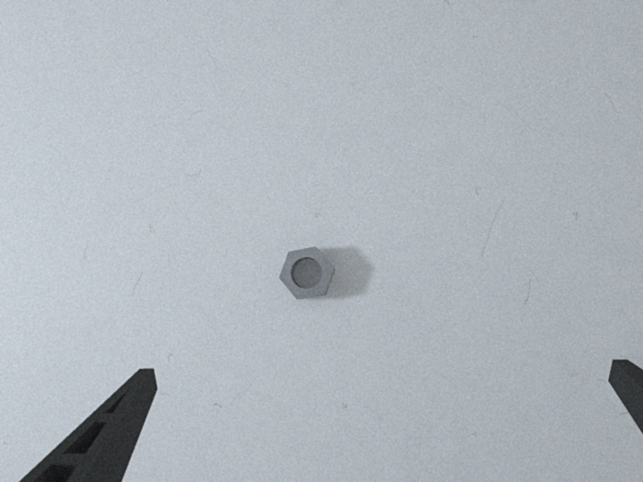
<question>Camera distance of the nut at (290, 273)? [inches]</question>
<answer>8.2</answer>
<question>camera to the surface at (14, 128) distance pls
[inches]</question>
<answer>9.3</answer>
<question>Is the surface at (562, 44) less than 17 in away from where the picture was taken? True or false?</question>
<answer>True</answer>
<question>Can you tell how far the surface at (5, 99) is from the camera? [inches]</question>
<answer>9.4</answer>
